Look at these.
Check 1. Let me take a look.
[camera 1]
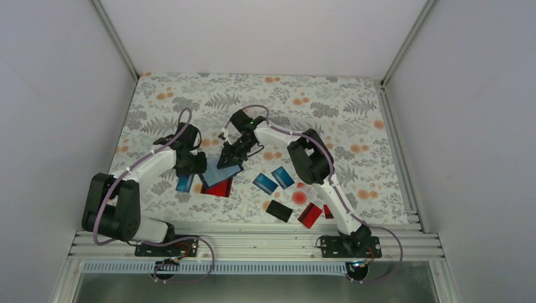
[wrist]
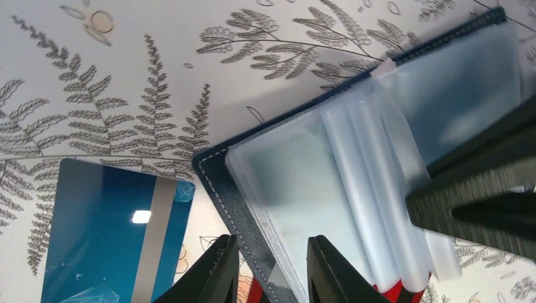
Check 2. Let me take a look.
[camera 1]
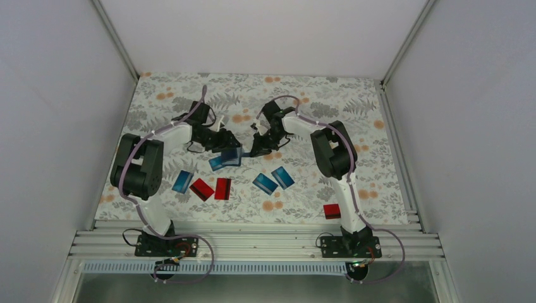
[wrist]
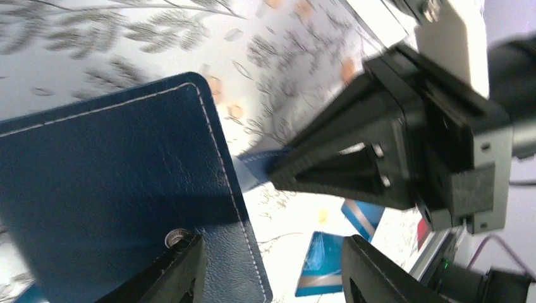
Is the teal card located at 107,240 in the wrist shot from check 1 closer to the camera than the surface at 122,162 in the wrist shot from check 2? No
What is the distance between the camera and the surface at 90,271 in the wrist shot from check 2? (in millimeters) About 99 mm
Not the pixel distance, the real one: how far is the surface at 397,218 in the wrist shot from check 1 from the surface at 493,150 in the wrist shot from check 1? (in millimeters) About 43 mm
